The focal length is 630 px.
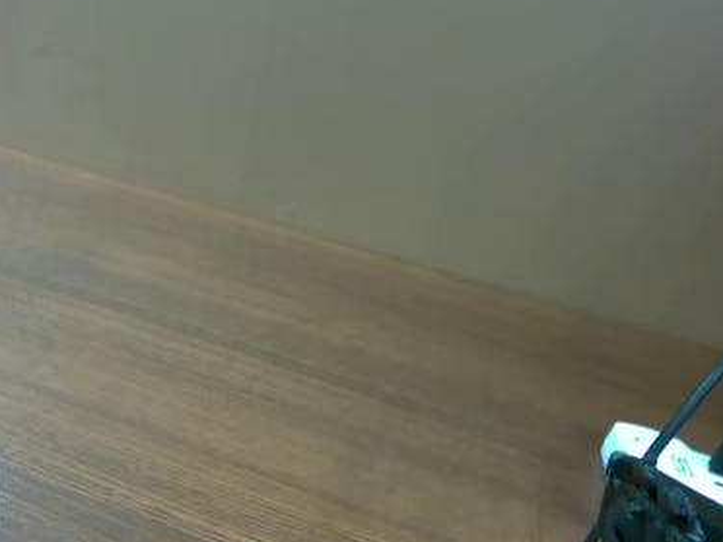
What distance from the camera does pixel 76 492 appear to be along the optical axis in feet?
0.97

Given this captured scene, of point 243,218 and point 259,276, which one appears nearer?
point 259,276

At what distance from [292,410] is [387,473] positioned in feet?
0.23

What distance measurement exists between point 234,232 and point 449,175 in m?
0.21

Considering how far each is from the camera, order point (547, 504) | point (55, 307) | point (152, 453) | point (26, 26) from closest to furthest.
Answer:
point (152, 453) < point (547, 504) < point (55, 307) < point (26, 26)

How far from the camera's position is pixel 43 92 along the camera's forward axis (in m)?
0.62

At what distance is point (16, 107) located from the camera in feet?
2.07

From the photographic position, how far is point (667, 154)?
56.0 cm

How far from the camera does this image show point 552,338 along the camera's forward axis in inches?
22.11

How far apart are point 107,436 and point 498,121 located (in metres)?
0.41

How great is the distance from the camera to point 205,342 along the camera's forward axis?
43.0cm

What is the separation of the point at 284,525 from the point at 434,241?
36.4cm

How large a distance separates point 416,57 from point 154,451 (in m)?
0.40

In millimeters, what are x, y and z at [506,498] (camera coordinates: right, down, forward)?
(82, 130, 374)

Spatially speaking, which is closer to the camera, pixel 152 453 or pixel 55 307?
pixel 152 453

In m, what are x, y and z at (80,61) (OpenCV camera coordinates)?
(-0.282, -0.211, 0.601)

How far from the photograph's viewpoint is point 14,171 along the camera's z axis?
1.966 ft

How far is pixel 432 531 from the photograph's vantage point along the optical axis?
1.105ft

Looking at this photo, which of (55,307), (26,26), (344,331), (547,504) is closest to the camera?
(547,504)

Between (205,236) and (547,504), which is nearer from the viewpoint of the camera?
(547,504)

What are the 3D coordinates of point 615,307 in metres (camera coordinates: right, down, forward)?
(0.239, 0.035, 0.624)

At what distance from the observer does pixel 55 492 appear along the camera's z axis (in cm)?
29.4

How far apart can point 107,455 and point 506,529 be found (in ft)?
0.71
